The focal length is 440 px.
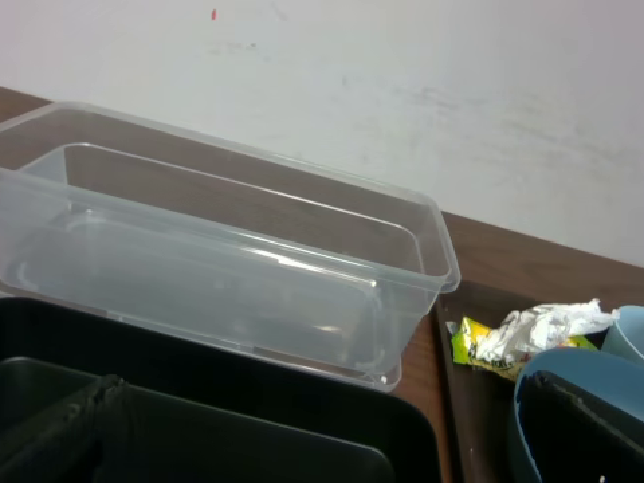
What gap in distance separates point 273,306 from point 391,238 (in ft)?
0.452

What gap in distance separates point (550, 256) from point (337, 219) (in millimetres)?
357

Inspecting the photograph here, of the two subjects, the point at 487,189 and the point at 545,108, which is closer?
the point at 545,108

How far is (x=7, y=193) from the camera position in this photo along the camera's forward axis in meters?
0.258

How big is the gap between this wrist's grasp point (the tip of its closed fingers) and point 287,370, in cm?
16.7

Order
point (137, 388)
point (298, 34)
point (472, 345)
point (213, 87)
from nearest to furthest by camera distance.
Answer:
point (137, 388)
point (472, 345)
point (298, 34)
point (213, 87)

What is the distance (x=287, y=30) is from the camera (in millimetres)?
531

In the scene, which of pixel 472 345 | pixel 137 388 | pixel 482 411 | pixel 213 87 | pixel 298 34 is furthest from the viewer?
pixel 213 87

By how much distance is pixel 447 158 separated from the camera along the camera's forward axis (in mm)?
590

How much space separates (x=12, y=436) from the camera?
0.065 m

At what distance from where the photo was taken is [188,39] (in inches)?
21.57

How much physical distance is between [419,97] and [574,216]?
28.4 centimetres

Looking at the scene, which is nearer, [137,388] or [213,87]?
[137,388]

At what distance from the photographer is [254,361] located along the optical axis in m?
0.255

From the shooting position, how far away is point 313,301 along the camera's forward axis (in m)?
0.286

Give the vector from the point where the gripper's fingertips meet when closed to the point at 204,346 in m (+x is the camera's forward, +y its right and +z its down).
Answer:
(0.159, -0.068, 0.028)

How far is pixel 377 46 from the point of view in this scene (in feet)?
1.739

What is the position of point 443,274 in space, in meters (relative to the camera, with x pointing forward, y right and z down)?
(0.281, 0.078, 0.021)

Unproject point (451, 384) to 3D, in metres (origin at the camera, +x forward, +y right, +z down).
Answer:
(0.332, 0.099, 0.109)

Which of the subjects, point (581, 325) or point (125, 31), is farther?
point (125, 31)

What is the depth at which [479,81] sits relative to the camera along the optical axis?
0.538 m

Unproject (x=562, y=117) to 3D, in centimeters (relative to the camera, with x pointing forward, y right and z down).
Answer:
(54.9, 30.6, -15.8)

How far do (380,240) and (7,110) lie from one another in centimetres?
49.6

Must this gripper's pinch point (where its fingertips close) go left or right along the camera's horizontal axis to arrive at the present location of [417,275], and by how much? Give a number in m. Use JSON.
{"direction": "right", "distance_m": 0.059}

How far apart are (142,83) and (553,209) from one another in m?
0.591

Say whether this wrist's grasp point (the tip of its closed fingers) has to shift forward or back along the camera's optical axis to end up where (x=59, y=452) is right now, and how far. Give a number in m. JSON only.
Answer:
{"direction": "back", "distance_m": 0.021}

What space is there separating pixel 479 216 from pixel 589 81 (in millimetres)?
214
